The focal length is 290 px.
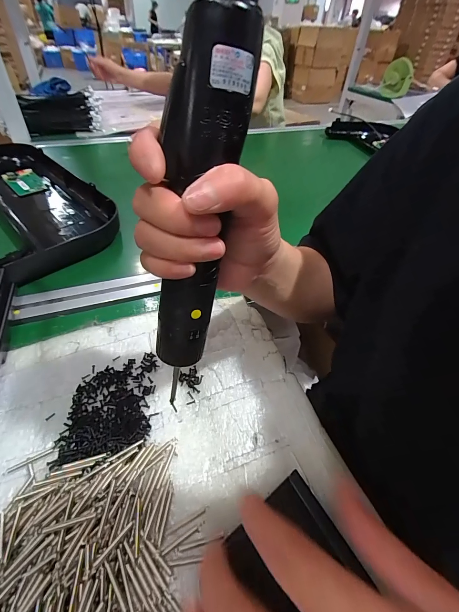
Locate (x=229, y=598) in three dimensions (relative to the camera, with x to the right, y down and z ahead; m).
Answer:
(-0.001, 0.112, 0.134)

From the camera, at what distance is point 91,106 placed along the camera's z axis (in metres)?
0.797

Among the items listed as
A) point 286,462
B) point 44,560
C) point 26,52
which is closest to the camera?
point 44,560

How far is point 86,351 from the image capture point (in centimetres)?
30.8

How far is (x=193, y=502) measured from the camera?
0.238 metres

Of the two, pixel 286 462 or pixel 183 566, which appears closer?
pixel 183 566

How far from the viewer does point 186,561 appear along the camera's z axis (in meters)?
0.216

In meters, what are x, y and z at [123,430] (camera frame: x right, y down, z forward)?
(-0.090, 0.100, 0.261)

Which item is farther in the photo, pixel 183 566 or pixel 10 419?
pixel 10 419

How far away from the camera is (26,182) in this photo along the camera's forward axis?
21.94 inches

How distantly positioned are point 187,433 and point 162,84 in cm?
130.6

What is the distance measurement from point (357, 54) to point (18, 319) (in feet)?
7.408

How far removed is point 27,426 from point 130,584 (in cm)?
14.1

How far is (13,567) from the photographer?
0.195 metres

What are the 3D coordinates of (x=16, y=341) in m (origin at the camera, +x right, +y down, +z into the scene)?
(-0.235, 0.035, 0.321)

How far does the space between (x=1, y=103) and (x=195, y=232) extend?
0.938m

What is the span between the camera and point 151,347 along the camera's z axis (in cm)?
32.1

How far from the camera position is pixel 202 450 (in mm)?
261

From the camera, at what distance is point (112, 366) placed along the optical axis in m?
0.302

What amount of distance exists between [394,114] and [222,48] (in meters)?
2.347

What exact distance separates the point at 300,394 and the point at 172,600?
0.169 metres

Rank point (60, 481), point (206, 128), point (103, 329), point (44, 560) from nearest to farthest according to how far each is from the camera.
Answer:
point (206, 128)
point (44, 560)
point (60, 481)
point (103, 329)

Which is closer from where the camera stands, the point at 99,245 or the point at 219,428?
the point at 219,428
